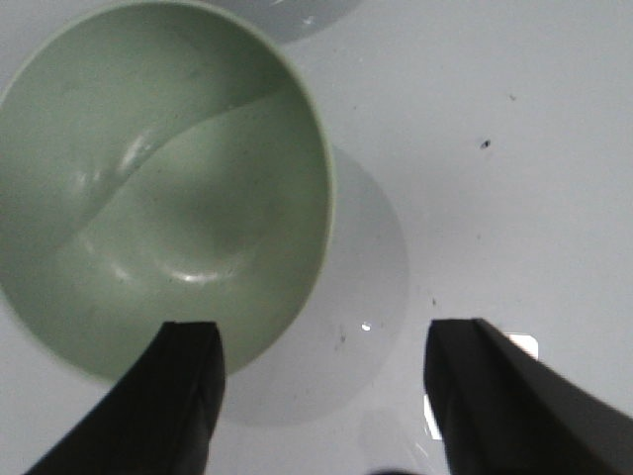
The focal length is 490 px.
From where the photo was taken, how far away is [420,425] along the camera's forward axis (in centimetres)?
21.9

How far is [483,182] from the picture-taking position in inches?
8.45

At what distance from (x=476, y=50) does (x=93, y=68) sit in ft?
0.528

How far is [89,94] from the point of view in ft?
0.667

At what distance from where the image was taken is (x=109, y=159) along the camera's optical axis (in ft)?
0.732

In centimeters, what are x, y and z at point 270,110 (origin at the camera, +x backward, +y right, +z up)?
(-21.0, -1.8, 5.0)

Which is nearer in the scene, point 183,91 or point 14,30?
point 183,91

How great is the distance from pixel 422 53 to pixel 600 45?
0.241ft

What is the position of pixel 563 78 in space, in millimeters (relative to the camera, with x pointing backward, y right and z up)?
(-209, 107, 63)

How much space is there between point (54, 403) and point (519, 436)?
24.1 cm

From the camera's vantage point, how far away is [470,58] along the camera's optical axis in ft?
0.706

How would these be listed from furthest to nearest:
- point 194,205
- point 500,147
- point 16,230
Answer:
point 194,205
point 500,147
point 16,230

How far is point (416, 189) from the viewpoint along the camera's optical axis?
0.219m

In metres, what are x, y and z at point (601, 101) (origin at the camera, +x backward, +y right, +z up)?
(-0.207, 0.122, 0.052)

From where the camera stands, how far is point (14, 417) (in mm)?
249

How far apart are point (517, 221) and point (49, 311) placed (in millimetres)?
196

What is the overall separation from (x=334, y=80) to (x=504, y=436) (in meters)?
0.179

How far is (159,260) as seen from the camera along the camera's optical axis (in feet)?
0.778

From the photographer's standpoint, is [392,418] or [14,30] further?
[14,30]

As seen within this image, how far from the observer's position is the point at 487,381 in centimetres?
8.7

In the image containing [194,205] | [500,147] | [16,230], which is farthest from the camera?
[194,205]

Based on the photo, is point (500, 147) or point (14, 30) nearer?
point (500, 147)

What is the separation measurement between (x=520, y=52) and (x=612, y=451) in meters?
0.185
